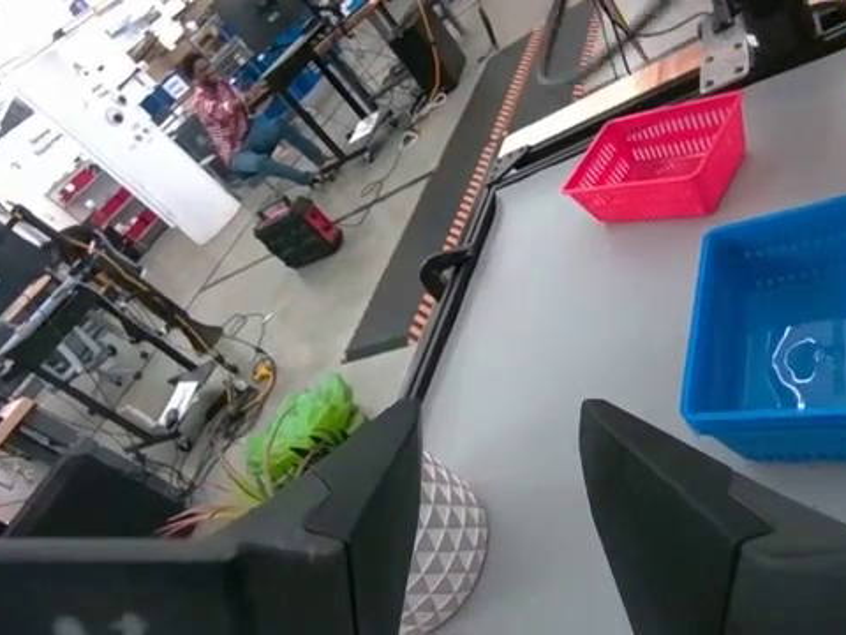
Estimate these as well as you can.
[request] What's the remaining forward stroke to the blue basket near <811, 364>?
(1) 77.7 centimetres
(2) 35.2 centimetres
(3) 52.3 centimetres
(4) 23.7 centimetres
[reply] 4
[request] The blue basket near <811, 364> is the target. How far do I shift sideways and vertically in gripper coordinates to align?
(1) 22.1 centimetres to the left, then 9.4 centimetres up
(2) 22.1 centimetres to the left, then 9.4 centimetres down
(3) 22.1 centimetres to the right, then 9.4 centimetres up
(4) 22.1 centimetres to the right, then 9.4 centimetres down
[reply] 4
